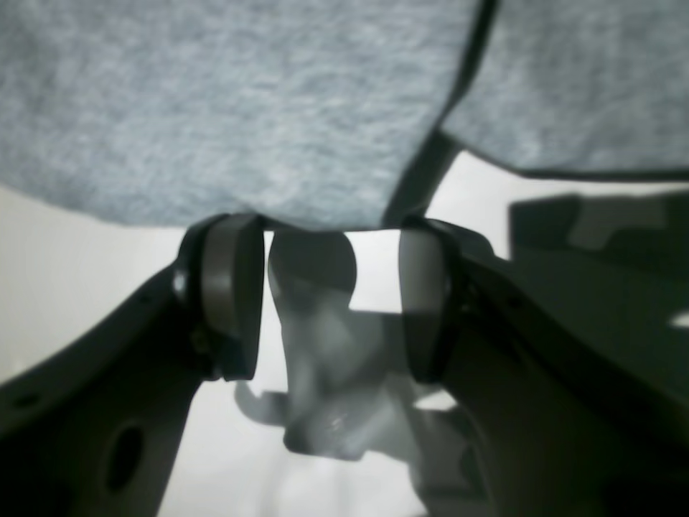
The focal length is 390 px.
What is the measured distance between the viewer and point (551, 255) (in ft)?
0.381

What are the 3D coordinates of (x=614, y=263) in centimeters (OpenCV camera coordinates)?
(7.5, 0.1, 11.2)

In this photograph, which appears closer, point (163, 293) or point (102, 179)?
point (163, 293)

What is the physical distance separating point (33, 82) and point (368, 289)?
5.55 inches

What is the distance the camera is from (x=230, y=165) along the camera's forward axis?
126 mm

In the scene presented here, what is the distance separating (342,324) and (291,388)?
0.098 ft

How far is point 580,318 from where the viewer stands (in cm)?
11.5

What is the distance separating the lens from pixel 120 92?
0.130 m

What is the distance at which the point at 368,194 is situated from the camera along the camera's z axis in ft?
0.387

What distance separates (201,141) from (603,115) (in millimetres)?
114

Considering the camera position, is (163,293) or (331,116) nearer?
(163,293)

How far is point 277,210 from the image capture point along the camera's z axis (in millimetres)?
125

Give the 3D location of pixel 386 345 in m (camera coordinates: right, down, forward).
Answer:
(0.013, 0.028, 0.126)

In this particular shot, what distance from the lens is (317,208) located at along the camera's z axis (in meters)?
0.122

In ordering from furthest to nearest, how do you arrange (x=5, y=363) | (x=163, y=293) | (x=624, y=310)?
(x=5, y=363), (x=624, y=310), (x=163, y=293)

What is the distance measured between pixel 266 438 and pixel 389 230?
0.085m

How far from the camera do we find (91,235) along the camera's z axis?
0.142 metres

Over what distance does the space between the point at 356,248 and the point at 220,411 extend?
78mm

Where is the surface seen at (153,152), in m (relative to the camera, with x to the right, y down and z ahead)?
(-0.065, -0.036, 0.131)

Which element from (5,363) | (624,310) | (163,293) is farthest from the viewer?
(5,363)

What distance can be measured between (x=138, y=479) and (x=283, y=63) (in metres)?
0.111

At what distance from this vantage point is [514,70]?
0.103 m
